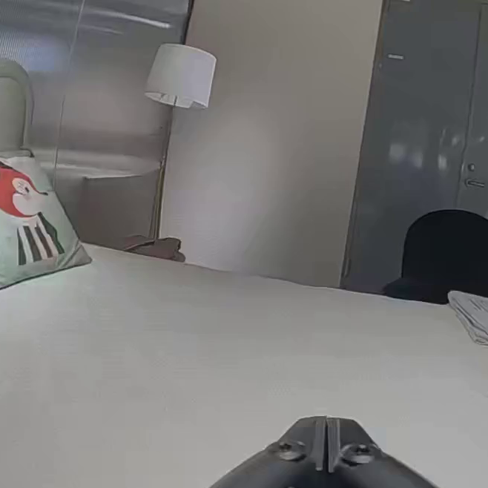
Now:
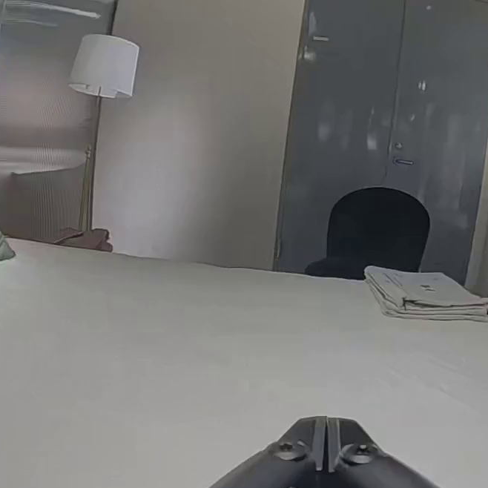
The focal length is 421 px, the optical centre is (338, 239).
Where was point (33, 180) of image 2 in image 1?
[104, 186]
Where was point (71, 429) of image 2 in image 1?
[175, 456]
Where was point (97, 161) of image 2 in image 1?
[168, 170]
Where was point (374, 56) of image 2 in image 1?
[449, 77]
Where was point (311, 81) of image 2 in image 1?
[385, 100]
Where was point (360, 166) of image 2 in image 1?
[432, 187]
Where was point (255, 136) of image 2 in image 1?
[328, 152]
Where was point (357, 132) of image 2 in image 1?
[430, 153]
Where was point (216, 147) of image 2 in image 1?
[288, 163]
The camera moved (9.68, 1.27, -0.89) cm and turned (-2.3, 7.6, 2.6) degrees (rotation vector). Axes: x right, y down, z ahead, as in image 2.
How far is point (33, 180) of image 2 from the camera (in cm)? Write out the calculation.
Same point in image 1: (104, 186)
Lens distortion: too large to triangulate
Estimated depth ~ 195.4 cm
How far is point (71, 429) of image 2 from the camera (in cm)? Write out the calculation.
Same point in image 1: (175, 456)
Lens distortion: too large to triangulate
Estimated depth ~ 43.1 cm
